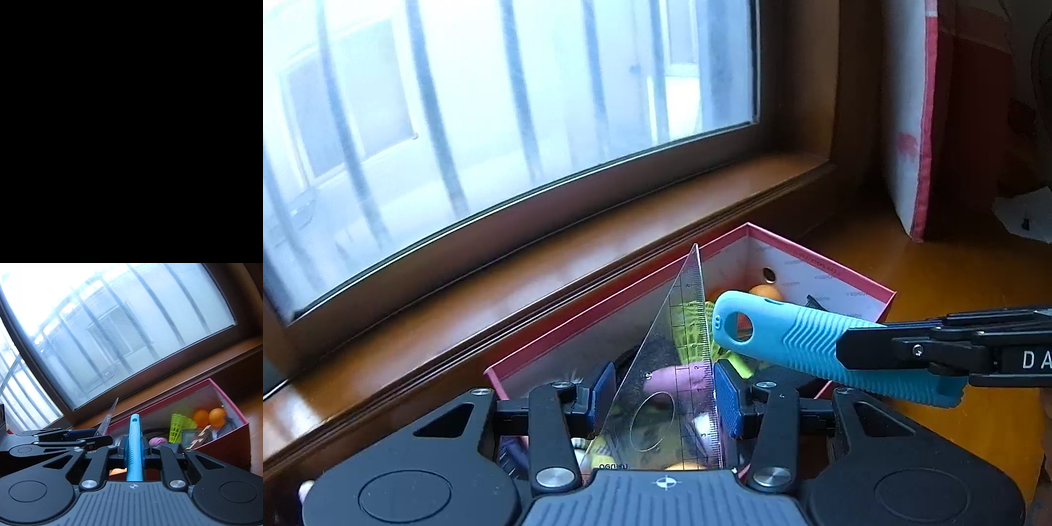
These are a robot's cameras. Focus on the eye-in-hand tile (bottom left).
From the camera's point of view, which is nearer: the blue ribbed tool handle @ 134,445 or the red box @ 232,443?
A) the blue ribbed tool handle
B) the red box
A
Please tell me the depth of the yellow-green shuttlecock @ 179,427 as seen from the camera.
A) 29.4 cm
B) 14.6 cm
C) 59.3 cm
A
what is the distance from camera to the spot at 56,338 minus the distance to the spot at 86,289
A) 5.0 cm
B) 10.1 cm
B
